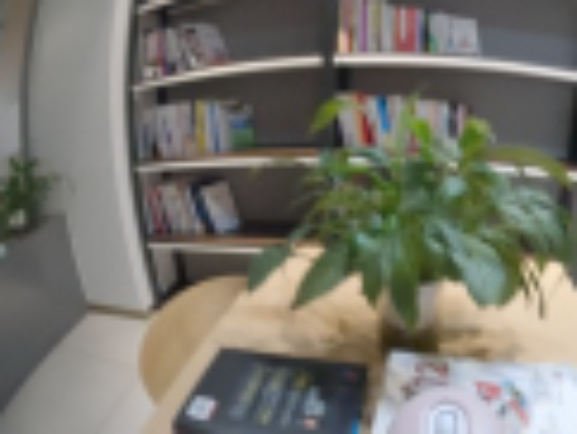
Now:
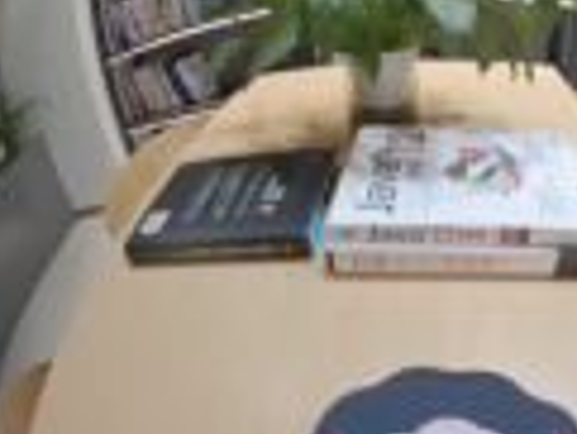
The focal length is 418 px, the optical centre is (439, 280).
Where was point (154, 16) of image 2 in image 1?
[187, 135]
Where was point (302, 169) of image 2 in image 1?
[339, 385]
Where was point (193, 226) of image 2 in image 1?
[240, 424]
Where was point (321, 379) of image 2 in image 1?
out of view
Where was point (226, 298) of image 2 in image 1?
out of view
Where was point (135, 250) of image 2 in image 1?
[183, 429]
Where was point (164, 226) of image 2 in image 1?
[212, 415]
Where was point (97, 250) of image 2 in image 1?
[106, 352]
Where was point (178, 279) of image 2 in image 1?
out of view
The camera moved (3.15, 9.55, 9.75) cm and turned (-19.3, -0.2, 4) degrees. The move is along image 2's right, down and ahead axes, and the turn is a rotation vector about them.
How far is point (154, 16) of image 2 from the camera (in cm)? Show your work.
In image 1: (187, 135)
Lens distortion: too large to triangulate
Depth by eye ≈ 128.4 cm
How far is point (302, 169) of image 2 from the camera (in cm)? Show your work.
In image 1: (339, 385)
Lens distortion: too large to triangulate
Depth by eye ≈ 46.7 cm
